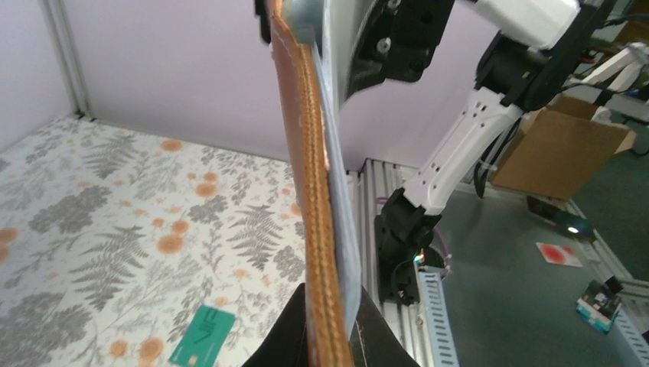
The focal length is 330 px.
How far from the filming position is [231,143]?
85.7 centimetres

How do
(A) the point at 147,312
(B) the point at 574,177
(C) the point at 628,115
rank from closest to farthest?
(A) the point at 147,312 → (C) the point at 628,115 → (B) the point at 574,177

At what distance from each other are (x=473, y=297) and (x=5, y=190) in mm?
846

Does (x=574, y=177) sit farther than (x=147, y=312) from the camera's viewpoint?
Yes

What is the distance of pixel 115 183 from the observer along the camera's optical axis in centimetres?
63.4

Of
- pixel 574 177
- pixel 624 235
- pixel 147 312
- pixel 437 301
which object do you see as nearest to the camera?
pixel 147 312

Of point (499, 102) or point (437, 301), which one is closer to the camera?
point (499, 102)

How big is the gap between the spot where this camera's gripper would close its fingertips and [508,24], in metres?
0.365

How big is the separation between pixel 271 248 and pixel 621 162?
3678 mm

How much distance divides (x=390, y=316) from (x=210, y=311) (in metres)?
0.280

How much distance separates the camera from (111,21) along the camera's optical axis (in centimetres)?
68.9

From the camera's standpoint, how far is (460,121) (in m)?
0.475

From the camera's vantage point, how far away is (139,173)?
0.669m

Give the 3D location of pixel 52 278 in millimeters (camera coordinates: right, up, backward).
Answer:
(-395, -139, -474)

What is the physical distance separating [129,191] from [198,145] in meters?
0.198

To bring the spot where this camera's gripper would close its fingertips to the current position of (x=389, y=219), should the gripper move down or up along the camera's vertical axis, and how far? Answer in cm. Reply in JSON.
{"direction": "down", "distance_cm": 2.8}

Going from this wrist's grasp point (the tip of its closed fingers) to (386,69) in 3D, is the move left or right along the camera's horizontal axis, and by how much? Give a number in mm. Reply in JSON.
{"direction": "right", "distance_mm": 31}

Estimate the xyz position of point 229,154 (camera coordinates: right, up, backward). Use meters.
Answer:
(-0.225, 0.065, -0.776)

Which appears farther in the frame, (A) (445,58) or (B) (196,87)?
(B) (196,87)

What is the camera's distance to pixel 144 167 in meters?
0.685

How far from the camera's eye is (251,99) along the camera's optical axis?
783 mm

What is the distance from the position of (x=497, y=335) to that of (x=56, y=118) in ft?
3.295

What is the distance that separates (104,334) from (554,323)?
0.716 m

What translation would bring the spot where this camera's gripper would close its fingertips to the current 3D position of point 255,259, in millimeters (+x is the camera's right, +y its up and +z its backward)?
(-123, -98, -474)

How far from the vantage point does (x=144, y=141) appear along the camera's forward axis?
0.748 m

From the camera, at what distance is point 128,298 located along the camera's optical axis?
18.65 inches

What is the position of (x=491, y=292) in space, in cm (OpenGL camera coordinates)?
(30.7, -20.4, -61.0)
